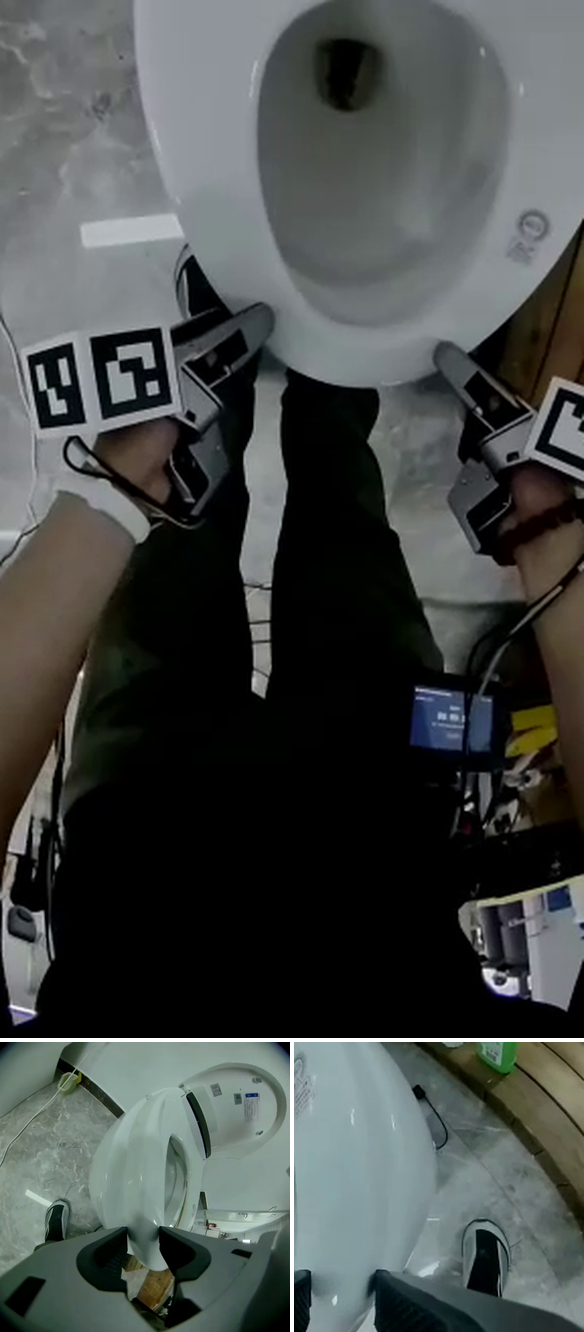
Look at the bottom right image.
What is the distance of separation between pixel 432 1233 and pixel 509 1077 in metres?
0.410

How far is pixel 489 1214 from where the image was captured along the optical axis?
0.521 m

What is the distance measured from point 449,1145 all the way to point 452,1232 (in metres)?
0.223

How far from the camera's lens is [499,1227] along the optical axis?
517 mm

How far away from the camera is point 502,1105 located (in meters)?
0.423

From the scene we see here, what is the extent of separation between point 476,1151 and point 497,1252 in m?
0.236

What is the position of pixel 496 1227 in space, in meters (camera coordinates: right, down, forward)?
(0.137, 0.093, 0.504)

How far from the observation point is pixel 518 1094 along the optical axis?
408 millimetres

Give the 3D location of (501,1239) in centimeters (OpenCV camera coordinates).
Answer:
(14.9, 11.9, 49.5)

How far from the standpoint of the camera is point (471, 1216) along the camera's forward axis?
530mm

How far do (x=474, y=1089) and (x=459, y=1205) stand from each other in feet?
0.929

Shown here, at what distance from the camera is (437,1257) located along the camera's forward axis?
1.826 feet

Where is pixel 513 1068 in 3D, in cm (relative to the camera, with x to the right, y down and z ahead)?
(17.0, -23.1, 39.8)

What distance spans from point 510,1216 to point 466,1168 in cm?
15.6

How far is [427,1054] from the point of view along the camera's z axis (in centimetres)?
50.9

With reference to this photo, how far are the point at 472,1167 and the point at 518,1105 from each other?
0.586 ft

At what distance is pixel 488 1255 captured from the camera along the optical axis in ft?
1.536

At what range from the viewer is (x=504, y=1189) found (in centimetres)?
51.2
